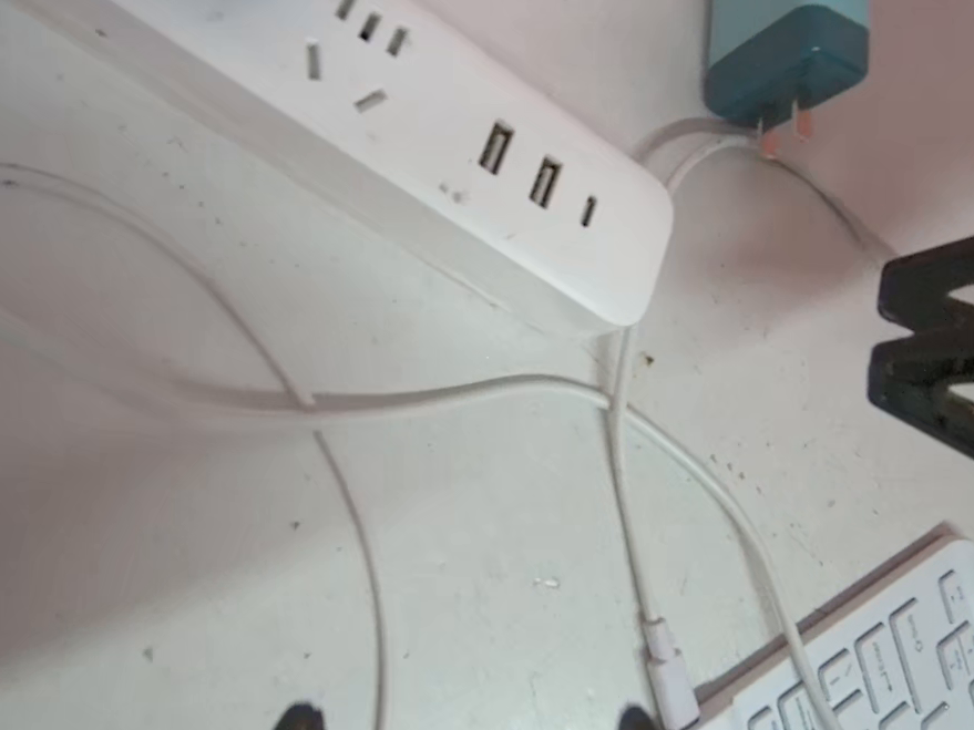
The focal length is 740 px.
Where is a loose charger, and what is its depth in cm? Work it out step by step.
Pixel: (789, 20)
Opposite edges: (707, 17), (867, 17)
Span in pixels = 867 - 707 = 160 px
Actual span ≈ 4.5 cm
Depth = focal length * actual span / span in pixels = 740 * 4.5 / 160 = 20.8 cm
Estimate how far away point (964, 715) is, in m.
0.236
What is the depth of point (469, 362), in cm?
18.5
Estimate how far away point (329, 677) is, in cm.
15.9
